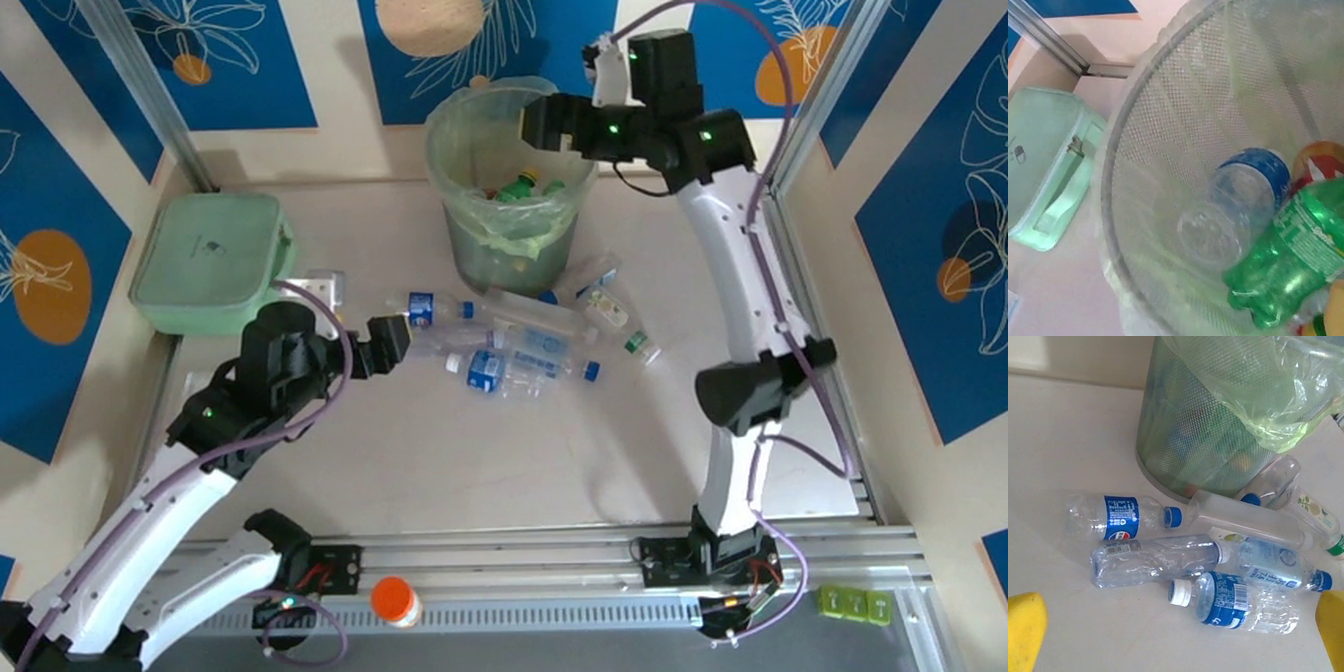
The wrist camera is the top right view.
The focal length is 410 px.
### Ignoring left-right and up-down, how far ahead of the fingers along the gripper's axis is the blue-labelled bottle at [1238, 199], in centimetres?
20.9 centimetres

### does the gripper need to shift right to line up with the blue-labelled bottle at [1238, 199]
yes

